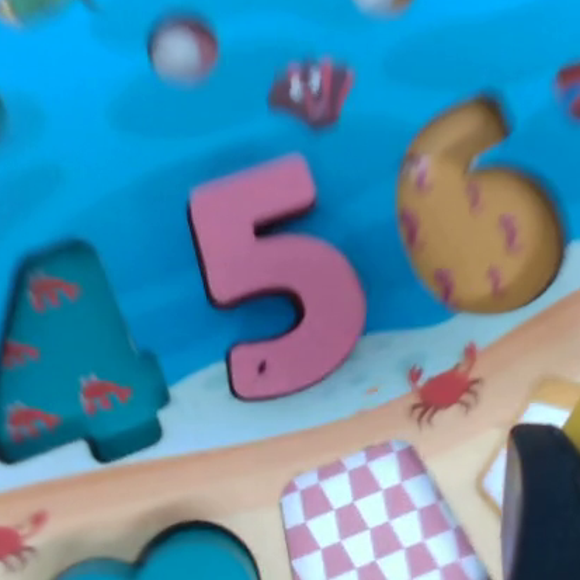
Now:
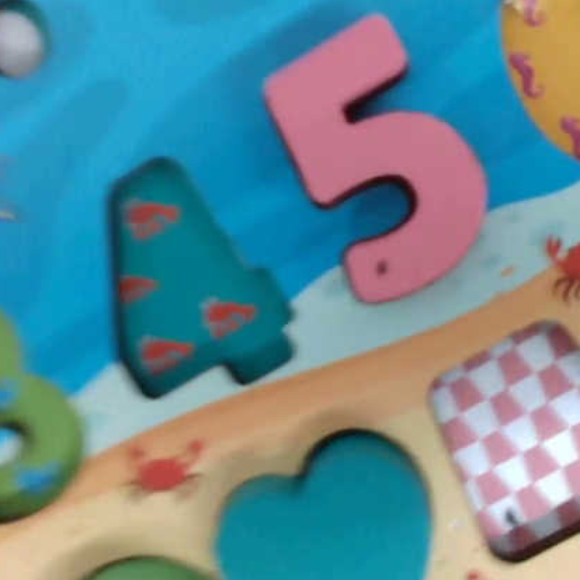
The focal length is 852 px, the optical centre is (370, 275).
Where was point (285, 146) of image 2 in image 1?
[194, 245]
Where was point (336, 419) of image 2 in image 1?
[187, 508]
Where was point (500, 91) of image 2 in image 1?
[389, 235]
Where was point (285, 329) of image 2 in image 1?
[157, 413]
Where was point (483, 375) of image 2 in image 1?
[335, 485]
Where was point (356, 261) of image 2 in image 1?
[238, 359]
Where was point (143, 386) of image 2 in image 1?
[0, 450]
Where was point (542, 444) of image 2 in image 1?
[378, 561]
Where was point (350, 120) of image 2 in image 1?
[258, 235]
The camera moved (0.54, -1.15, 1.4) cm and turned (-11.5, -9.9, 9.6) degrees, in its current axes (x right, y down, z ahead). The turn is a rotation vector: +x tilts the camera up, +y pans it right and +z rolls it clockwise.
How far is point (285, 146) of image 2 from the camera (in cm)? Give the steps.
In image 1: (194, 245)
Lens distortion: small
Without the rotation = (194, 245) rotated by (11.5, 9.9, -9.6) degrees = (324, 91)
Parallax in y = 91 - 146 = -55 px
Pixels from centre = 91 - 275 = -184 px
Depth = (focal length × move down - pixels from centre × move ahead) / parallax = (852 × (-1.15) - (-184) × 1.4) / (-55) = (-979.8 - (-257.6)) / (-55) = -722.2 / (-55) = 13.1 cm
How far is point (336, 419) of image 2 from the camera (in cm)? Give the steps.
In image 1: (187, 508)
Lens distortion: small
Without the rotation = (187, 508) rotated by (11.5, 9.9, -9.6) degrees = (366, 343)
Parallax in y = 343 - 419 = -76 px
Pixels from centre = 343 - 275 = 68 px
Depth = (focal length × move down - pixels from centre × move ahead) / parallax = (852 × (-1.15) - 68 × 1.4) / (-76) = (-979.8 - 95.2) / (-76) = -1075 / (-76) = 14.1 cm
